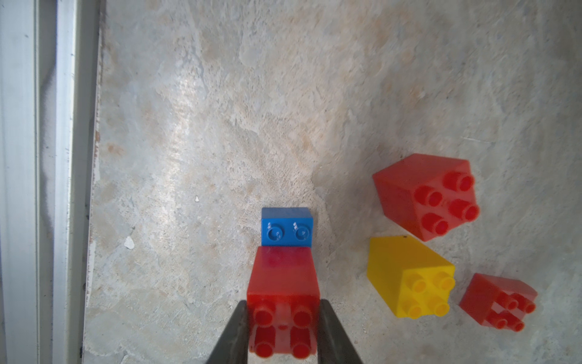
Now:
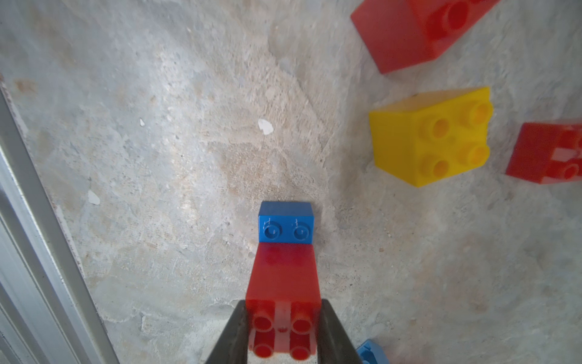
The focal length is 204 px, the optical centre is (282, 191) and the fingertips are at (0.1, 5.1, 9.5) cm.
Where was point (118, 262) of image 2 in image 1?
[126, 300]
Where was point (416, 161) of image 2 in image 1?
[400, 299]
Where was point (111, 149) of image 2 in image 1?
[162, 211]
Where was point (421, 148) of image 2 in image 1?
[405, 293]
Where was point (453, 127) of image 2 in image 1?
[429, 285]
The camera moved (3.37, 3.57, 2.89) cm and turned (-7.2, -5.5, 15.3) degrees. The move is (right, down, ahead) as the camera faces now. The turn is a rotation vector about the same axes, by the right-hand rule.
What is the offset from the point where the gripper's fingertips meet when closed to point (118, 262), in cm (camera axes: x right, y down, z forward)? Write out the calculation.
Same point in image 1: (126, 300)
Lens distortion: small
With the camera's turn undone = (126, 300) rotated by (7.2, 5.5, -15.3) degrees = (190, 294)
Disparity in x = 190 - 118 = 72 px
Pixels from centre = 190 - 282 = -92 px
Depth = (focal length * move right - pixels from centre * move ahead) / disparity = (204 * 3.37 - (-92) * 2.89) / 72 = (687.48 - (-265.88)) / 72 = 953.36 / 72 = 13.2 cm
Right of the camera ~ -10.6 cm
Down from the camera ~ 4.3 cm
From the fingertips = (right, down, depth) - fingertips = (-10.6, 4.3, 13.2) - (0.1, 5.1, 9.5) = (-10.7, -0.8, 3.7) cm
Between the fingers? no
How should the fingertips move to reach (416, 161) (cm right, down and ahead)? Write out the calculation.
Same point in image 1: (400, 299)
Lens distortion: small, but non-square pixels can throw off triangulation
Depth ~ 9.1 cm
Right of the camera = (x - centre x) * depth / focal length = (416 - 282) * 9.1 / 204 = 6.0 cm
Down from the camera = (y - centre y) * depth / focal length = (161 - 191) * 9.1 / 204 = -1.3 cm
From the fingertips = (right, down, depth) - fingertips = (6.0, -1.3, 9.1) - (0.1, 5.1, 9.5) = (5.9, -6.4, -0.4) cm
Between the fingers? no
